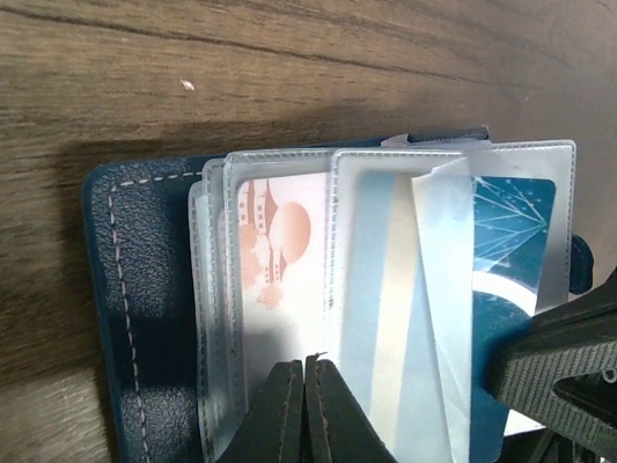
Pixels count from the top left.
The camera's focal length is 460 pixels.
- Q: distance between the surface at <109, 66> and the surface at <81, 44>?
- 5 millimeters
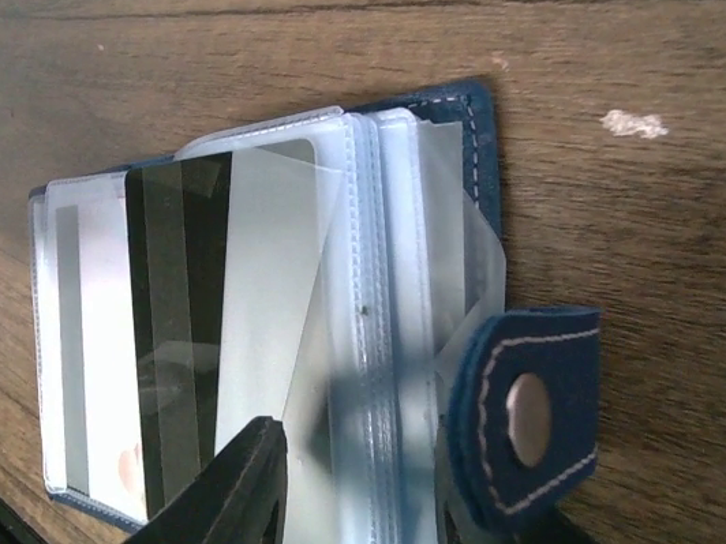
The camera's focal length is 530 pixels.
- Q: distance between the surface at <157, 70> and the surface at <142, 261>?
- 57 millimeters
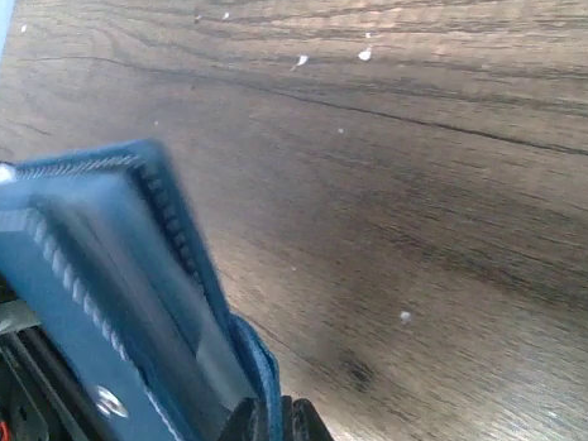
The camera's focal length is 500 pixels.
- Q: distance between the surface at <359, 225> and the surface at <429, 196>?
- 28 millimeters
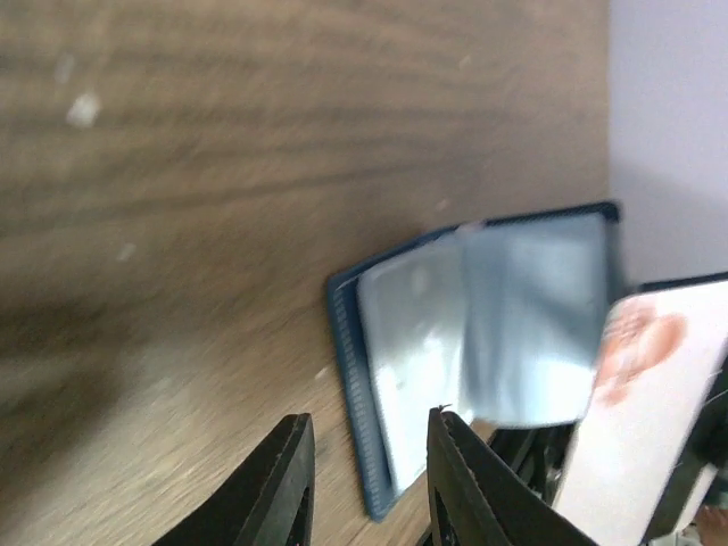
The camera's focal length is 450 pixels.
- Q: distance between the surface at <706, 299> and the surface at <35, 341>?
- 133 millimeters
